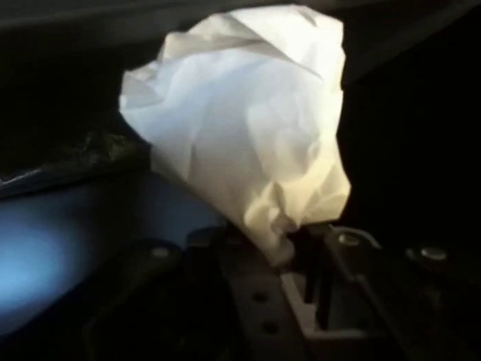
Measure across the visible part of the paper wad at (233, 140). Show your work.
Physical size ≈ 5.5 cm
Edge pixels: (229, 12), (237, 225)
Size in the image = √((237 − 229)² + (225 − 12)²) = 213 px
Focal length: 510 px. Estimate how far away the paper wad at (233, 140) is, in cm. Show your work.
Distance from the camera = focal length × physical size ÷ size in the image = 510 × 5.5 ÷ 213 = 13.2 cm
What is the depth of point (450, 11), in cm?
27.9
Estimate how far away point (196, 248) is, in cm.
12.9
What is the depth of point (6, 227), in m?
0.541
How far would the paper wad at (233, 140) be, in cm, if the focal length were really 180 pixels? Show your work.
Distance from the camera = focal length × physical size ÷ size in the image = 180 × 5.5 ÷ 213 = 4.6 cm
